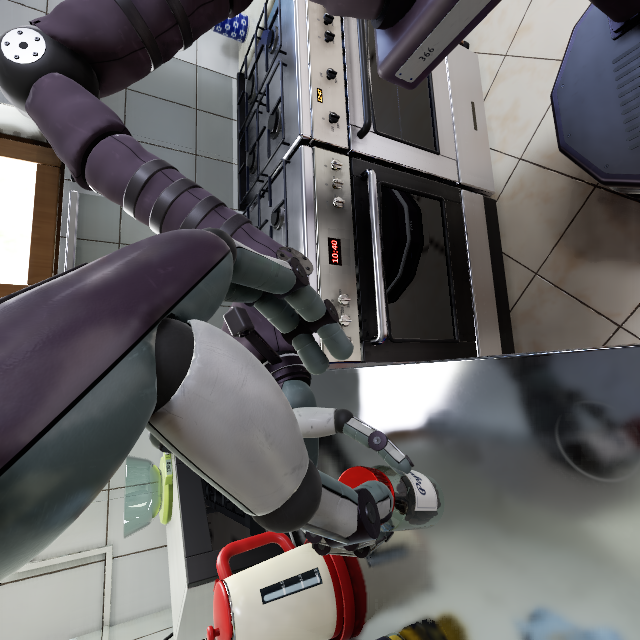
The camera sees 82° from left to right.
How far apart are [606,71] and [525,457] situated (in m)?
0.99

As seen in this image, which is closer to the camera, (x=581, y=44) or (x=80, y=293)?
(x=80, y=293)

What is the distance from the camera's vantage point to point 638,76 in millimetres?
814

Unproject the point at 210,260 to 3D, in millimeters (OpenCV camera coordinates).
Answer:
(-32, -17, 106)

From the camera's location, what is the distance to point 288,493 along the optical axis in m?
0.10

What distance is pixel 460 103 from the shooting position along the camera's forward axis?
1.35 metres

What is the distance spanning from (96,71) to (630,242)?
128.0 centimetres

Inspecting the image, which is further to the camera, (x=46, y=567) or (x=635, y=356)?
(x=46, y=567)

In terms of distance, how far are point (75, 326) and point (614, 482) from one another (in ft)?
1.38

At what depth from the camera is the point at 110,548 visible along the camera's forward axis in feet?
3.63

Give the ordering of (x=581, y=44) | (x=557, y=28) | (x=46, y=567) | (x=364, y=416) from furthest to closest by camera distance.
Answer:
(x=557, y=28), (x=46, y=567), (x=581, y=44), (x=364, y=416)

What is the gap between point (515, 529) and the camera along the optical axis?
399 mm

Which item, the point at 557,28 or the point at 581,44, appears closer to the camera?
the point at 581,44

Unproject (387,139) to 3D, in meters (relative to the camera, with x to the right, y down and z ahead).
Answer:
(0.210, -0.563, 1.145)

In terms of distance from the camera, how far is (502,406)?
417 millimetres

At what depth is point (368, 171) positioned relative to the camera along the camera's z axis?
103.1 centimetres

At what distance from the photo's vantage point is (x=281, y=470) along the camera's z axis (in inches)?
3.68

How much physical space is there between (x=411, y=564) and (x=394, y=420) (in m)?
0.20

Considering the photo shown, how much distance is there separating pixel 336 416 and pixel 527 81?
5.040 feet

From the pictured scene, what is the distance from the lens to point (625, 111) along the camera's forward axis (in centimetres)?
83.3

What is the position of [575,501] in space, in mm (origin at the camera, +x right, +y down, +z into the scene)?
(242, 172, 348)

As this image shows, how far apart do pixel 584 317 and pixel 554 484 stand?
96.8 centimetres

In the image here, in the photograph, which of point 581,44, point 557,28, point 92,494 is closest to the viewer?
point 92,494
